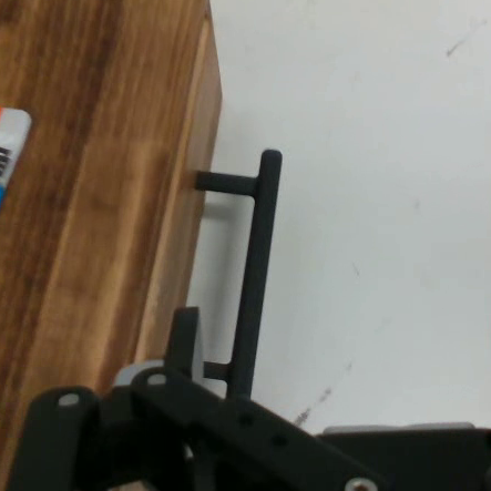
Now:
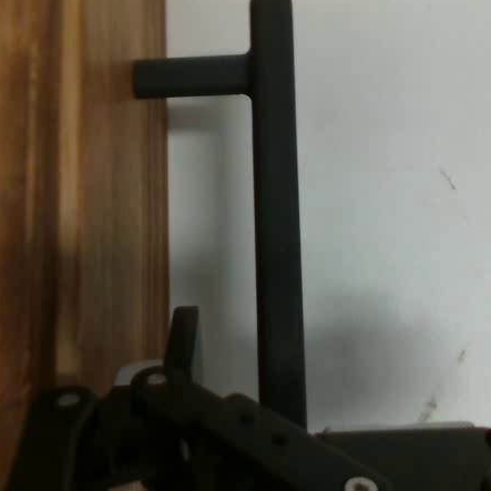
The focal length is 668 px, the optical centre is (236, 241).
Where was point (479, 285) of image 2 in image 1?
[369, 331]
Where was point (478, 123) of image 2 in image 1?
[382, 246]
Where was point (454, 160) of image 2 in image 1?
[366, 263]
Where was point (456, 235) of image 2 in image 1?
[361, 303]
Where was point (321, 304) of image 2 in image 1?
[282, 327]
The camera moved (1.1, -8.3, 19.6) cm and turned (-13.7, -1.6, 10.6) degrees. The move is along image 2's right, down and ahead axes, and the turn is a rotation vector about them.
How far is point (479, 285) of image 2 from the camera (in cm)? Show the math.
Match in image 1: (369, 331)
Lens distortion: small
Corrected for the turn = (369, 331) rotated by (13.7, 1.6, -10.6) degrees = (388, 143)
Disparity in y = 143 − 285 = -142 px
Pixels from centre = 143 − 241 = -98 px
Depth = (focal length × move down − pixels from centre × move ahead) / disparity = (668 × (-8.3) − (-98) × 19.6) / (-142) = (-5544.4 − (-1920.8)) / (-142) = -3623.6 / (-142) = 25.5 cm
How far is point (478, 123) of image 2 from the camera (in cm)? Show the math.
Match in image 1: (382, 246)
Lens distortion: small
Corrected for the turn = (382, 246) rotated by (13.7, 1.6, -10.6) degrees = (390, 54)
Disparity in x = 390 − 478 = -88 px
Pixels from centre = 390 − 236 = 154 px
Depth = (focal length × move right − pixels from centre × move ahead) / disparity = (668 × 1.1 − 154 × 19.6) / (-88) = (734.8 − 3018.4) / (-88) = -2283.6 / (-88) = 25.9 cm
